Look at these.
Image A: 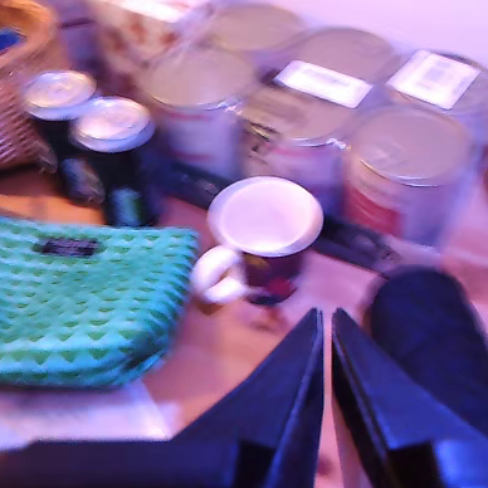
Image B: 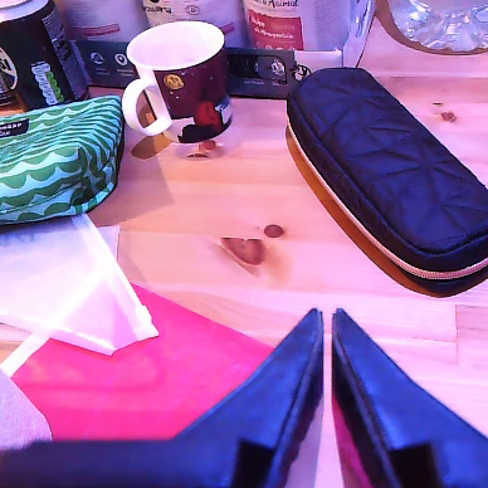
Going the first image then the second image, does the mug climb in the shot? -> yes
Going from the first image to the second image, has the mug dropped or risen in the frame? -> risen
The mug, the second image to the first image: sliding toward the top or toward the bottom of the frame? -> toward the bottom
